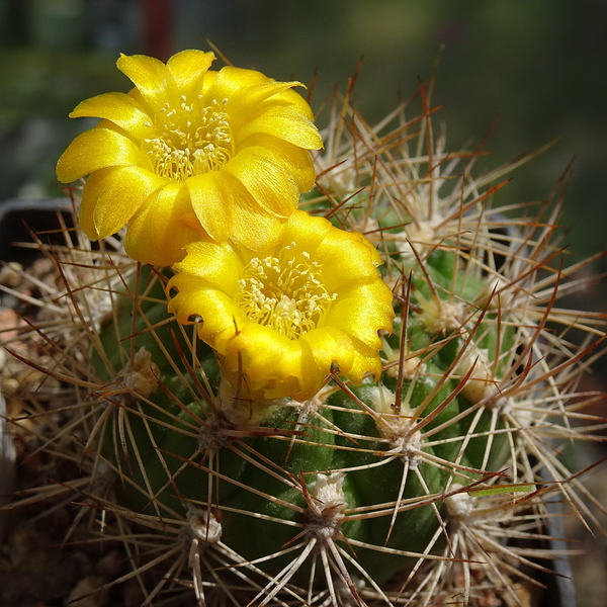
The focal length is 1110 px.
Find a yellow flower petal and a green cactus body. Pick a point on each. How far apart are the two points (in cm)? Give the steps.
Yellow flower petal: at (97, 154), depth: about 14.7 cm
Green cactus body: at (302, 440), depth: about 15.2 cm
Gap in the image plane: about 4.7 cm
Depth gap = 15.2 - 14.7 = 0.5 cm
Straight-line distance = sqrt(gap in the image plane^2 + depth gap^2) = sqrt(4.7^2 + 0.5^2) = 4.7 cm
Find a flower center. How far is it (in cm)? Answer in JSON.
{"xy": [284, 292], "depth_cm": 14.9}
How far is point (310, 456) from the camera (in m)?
0.15
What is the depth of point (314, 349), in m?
0.14
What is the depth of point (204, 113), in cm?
15.7
